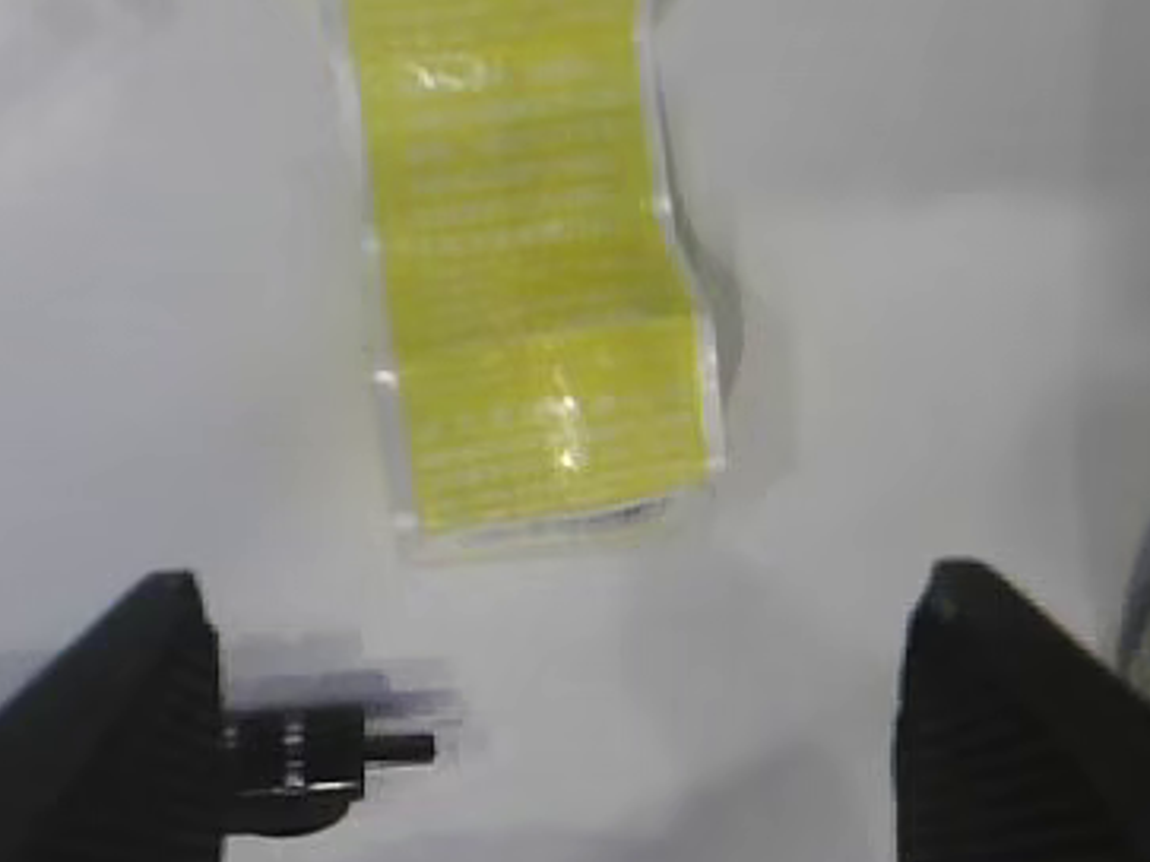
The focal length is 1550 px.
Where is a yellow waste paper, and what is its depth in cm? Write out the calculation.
Pixel: (502, 125)
Endpoints: (348, 65), (641, 29)
Apparent size = sqrt((641 - 348)^2 + (65 - 29)^2) = 295 px
True size ≈ 3.5 cm
Distance = focal length * true size / apparent size = 1550 * 3.5 / 295 = 18.4 cm
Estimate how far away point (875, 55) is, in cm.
19.3
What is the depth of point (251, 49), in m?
0.180
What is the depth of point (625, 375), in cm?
17.4
